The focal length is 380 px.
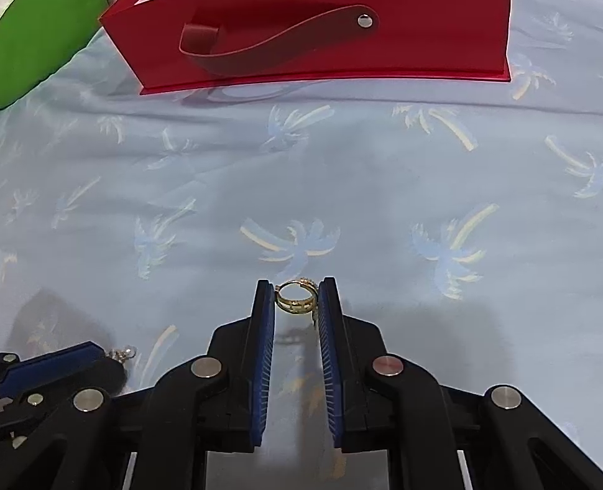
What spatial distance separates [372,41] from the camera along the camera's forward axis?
0.753 feet

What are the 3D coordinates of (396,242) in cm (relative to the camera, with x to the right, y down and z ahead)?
(4.4, -0.1, 17.5)

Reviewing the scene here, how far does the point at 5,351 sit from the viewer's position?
0.621ft

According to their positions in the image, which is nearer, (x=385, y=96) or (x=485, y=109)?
(x=485, y=109)

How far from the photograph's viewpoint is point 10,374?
0.123 m

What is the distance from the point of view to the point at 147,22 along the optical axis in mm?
252

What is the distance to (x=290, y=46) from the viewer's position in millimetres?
228

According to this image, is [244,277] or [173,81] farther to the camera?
[173,81]

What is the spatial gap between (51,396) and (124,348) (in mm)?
55

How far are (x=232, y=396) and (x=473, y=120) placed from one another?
0.664 ft

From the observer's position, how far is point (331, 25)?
21.8 cm

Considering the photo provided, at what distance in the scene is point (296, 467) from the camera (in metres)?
0.130

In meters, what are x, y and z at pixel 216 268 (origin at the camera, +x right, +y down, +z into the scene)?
(-0.042, 0.012, 0.191)

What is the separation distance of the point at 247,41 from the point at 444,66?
0.144m

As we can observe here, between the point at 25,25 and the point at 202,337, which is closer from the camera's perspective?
the point at 202,337

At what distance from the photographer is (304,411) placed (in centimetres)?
14.2

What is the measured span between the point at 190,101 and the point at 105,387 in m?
0.230

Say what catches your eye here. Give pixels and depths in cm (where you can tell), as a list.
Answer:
- open red box [420,30]: 21.0 cm
- earring [122,354]: 17.4 cm
- strap handle [283,42]: 22.3 cm
- gold ring [296,297]
- green cushion [10,30]: 40.5 cm
